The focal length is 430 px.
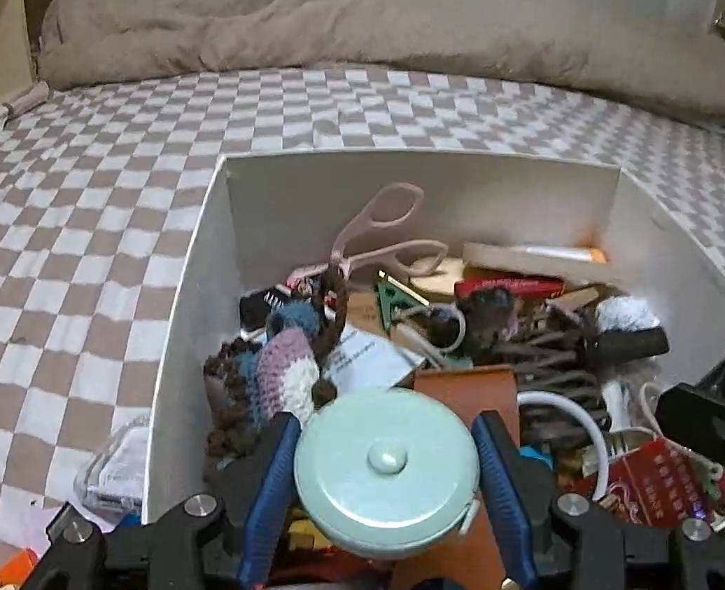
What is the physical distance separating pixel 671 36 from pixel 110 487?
1434 millimetres

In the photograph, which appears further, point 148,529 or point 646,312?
point 646,312

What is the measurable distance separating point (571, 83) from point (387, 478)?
973 millimetres

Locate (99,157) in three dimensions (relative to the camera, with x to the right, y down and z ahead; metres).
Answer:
(-0.341, -0.180, 0.459)

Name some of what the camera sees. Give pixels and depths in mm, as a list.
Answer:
- round mint tape measure (385, 471): 97 mm
- white container (192, 281): 182 mm
- checked bed (36, 268): 315 mm

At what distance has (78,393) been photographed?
0.786 feet

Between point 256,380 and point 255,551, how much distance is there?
0.339 ft

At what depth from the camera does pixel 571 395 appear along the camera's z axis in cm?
20.2

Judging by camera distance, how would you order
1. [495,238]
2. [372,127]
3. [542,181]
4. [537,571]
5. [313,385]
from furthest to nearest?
[372,127] → [495,238] → [542,181] → [313,385] → [537,571]

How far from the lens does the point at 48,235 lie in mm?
348

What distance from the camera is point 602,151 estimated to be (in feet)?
1.953

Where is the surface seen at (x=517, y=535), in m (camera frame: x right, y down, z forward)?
(0.030, 0.048, 0.072)

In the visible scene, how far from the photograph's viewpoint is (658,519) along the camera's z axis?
0.146 m

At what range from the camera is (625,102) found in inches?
31.78

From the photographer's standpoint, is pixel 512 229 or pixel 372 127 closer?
pixel 512 229

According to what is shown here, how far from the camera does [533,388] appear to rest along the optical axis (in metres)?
0.209

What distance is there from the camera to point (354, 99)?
0.626 m

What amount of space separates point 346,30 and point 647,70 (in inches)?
27.29
